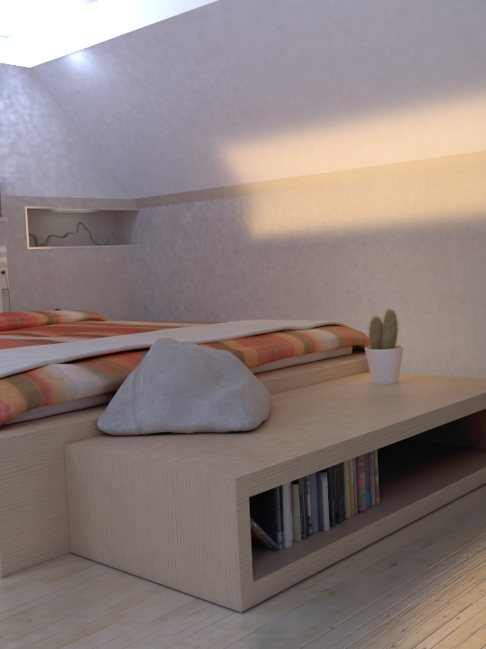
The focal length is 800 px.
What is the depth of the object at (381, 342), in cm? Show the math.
Edges: (376, 316), (390, 384)
Real size ≈ 25.9 cm
Apparent size = √((390 - 376)² + (384 - 316)²) = 69 px
Depth = focal length · real size / apparent size = 800 · 25.9 / 69 = 300.3 cm
